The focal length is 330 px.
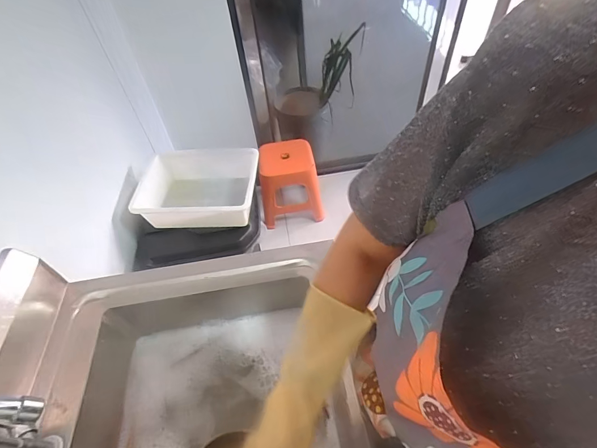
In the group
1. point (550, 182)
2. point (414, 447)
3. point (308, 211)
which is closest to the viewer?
point (550, 182)

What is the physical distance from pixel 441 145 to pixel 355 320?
0.722 feet

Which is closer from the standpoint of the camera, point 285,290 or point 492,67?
point 492,67

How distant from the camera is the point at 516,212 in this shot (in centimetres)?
18.8

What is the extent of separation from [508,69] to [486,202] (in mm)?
75

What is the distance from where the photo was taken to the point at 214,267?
0.680 meters

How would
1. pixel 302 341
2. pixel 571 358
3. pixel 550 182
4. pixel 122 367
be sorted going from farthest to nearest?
pixel 122 367 → pixel 302 341 → pixel 550 182 → pixel 571 358

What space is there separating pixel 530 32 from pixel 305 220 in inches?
61.60

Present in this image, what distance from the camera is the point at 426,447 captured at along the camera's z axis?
229 mm

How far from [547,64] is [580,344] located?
137 millimetres

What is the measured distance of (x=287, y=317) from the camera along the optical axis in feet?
2.467

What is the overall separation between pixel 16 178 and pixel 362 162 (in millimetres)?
1608

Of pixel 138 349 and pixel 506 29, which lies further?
pixel 138 349

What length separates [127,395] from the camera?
709 mm

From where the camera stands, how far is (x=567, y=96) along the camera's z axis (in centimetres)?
16.9

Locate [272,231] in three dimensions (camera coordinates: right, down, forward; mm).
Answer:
(-131, 37, 1706)

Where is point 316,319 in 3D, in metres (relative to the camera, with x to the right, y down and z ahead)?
(0.021, 0.112, 0.388)

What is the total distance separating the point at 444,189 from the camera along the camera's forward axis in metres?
0.234

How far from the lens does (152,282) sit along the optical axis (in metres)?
0.669

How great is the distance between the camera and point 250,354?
0.719 meters

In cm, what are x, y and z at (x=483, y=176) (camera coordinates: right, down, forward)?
(11.5, -3.0, 20.7)

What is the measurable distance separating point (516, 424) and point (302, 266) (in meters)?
0.504

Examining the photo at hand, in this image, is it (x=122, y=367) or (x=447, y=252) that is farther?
(x=122, y=367)
